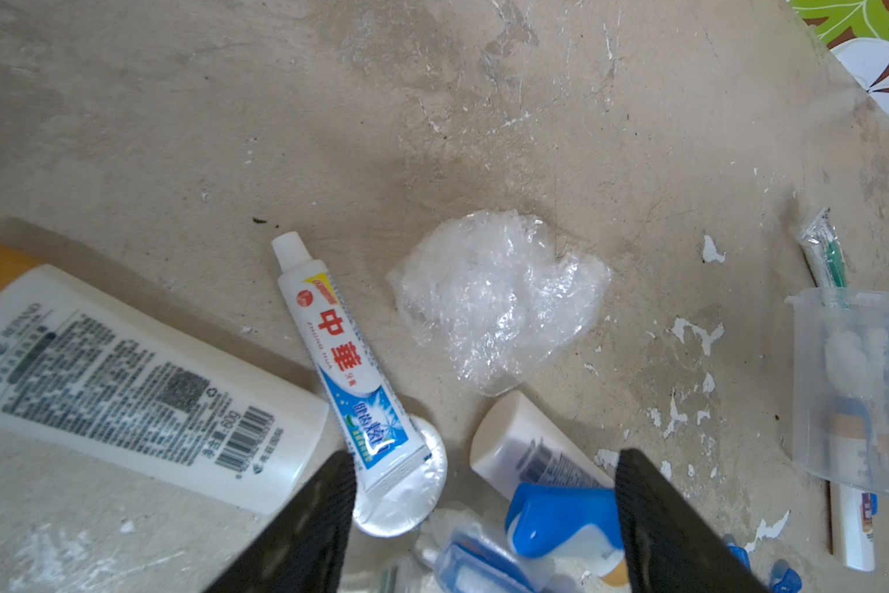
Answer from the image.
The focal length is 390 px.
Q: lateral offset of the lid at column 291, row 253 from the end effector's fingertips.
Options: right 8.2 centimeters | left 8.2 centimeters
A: left 8.2 centimeters
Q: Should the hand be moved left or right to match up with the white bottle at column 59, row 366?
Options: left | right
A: left
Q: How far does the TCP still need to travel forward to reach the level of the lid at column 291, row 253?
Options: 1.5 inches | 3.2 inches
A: 3.2 inches
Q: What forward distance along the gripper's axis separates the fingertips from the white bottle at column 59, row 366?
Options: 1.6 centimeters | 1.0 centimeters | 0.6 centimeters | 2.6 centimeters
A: 2.6 centimeters
